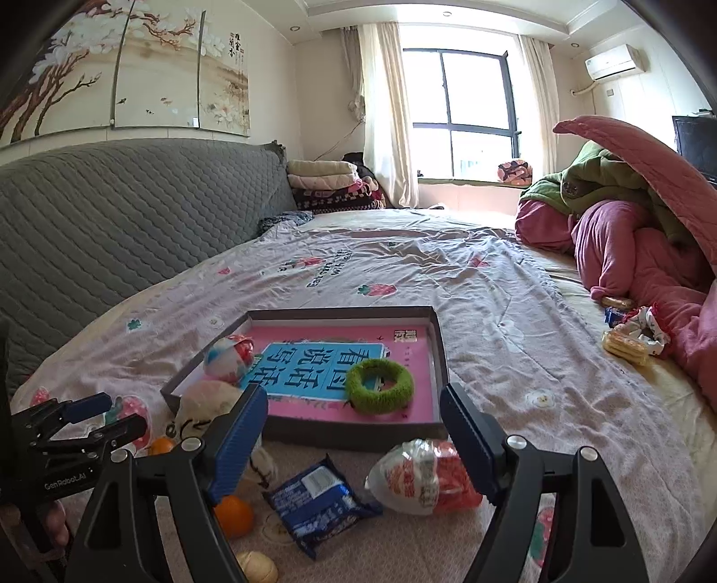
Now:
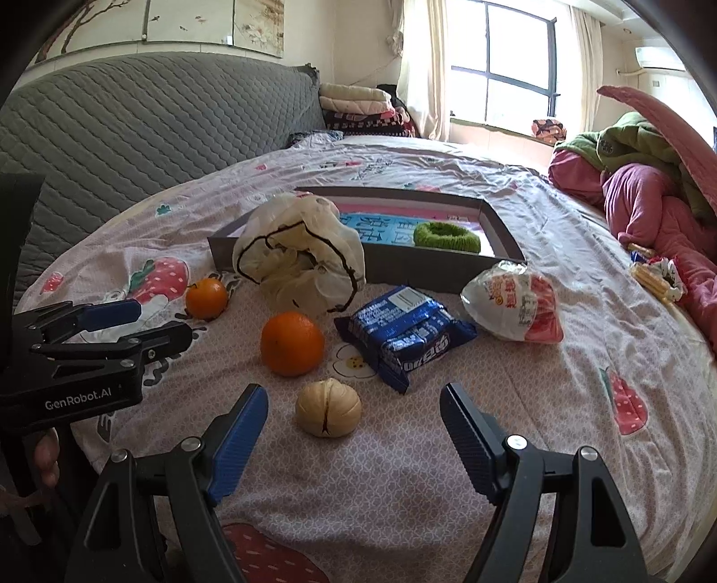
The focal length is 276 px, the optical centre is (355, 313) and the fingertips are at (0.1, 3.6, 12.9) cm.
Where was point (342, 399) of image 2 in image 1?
[255, 573]
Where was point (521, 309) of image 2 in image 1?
[421, 497]
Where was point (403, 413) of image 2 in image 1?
[313, 576]
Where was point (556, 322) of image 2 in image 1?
[469, 494]
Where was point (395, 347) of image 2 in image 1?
[299, 533]
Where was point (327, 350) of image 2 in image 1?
[260, 515]
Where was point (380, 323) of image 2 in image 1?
[290, 507]
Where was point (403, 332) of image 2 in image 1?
[308, 518]
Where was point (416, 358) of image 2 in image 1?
[324, 534]
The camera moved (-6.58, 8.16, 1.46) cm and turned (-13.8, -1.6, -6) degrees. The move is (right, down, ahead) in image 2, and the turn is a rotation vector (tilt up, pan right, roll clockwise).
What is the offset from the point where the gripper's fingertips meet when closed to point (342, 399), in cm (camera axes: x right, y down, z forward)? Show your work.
In image 1: (255, 573)
Lens distortion: too large to triangulate
Depth by eye ~ 12.3 cm
Right of the camera ~ -0.6 cm
Down from the camera ~ 4.0 cm
From the fingertips = (right, down, depth) - fingertips = (-0.6, 4.0, 12.3) - (0.1, 3.6, 12.9) = (-0.7, 0.4, -0.6) cm
Is that point where the fingertips would close? yes
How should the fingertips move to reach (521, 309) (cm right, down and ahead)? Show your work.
In image 1: (421, 497)
Lens distortion: too large to triangulate
Depth by eye ~ 14.3 cm
Right of the camera ~ 9.9 cm
Down from the camera ~ -0.3 cm
From the fingertips = (right, down, depth) - fingertips = (9.9, -0.3, 14.3) - (0.1, 3.6, 12.9) = (9.8, -3.9, 1.4) cm
Is that point where the fingertips would close? no
